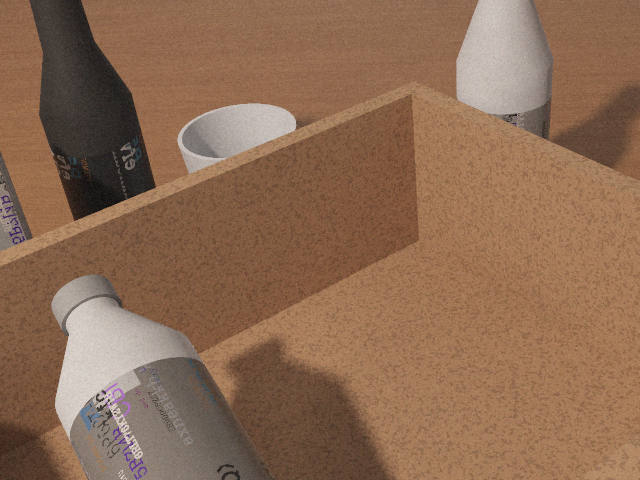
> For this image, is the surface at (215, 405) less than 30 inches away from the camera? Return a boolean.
true
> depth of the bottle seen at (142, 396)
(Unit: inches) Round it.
13
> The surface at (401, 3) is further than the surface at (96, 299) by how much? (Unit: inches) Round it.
25
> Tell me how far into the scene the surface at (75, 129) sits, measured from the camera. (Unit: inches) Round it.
20
